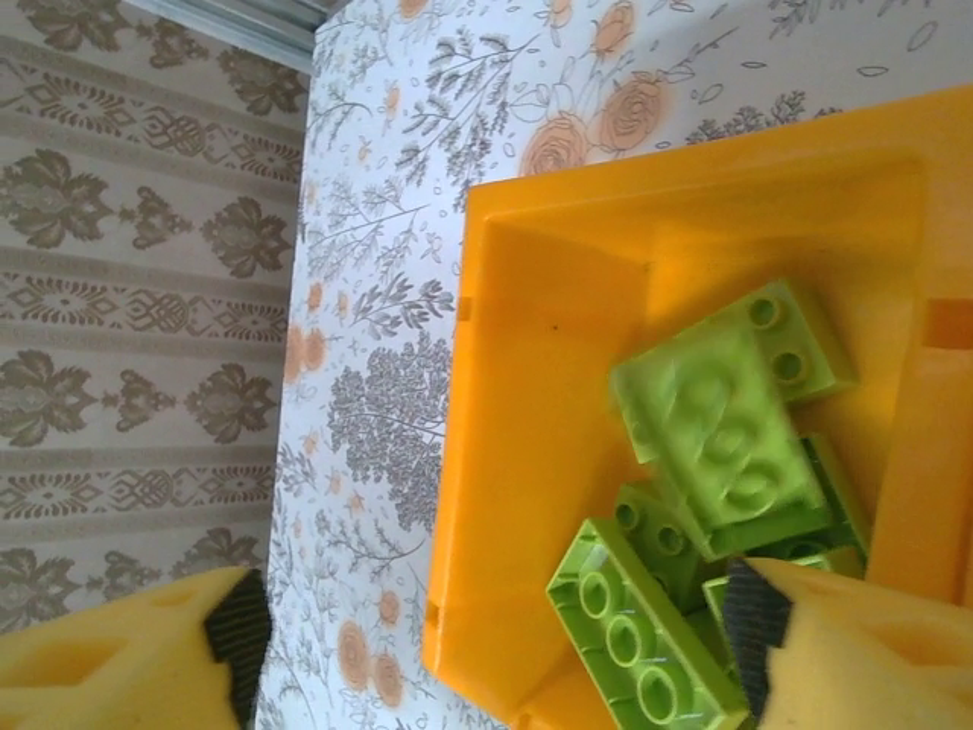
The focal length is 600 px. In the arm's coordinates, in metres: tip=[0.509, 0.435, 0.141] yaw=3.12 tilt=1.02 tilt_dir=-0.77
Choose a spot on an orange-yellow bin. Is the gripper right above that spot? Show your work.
Orange-yellow bin: pixel (532, 382)
Going straight down, the gripper lands at: (774, 538)
Offset right in the picture ~ -0.049 m
Offset up in the picture ~ 0.044 m
Picture right, in the arm's axes = (cos(yaw), sin(yaw)) = (cos(3.12), sin(3.12)) = (-1.000, 0.022)
Picture up, in the arm's axes = (-sin(yaw), cos(yaw)) = (-0.022, -1.000)
Move = offset right * picture right + offset up * picture up = -0.049 * (-1.000, 0.022) + 0.044 * (-0.022, -1.000) = (0.048, -0.045) m
Goal = tip + move = (0.509, 0.435) + (0.048, -0.045) = (0.557, 0.390) m
Length of the move = sqrt(0.048**2 + (-0.045)**2) = 0.066 m
Lined up (within 0.02 m)? 0.066 >= 0.02, so no
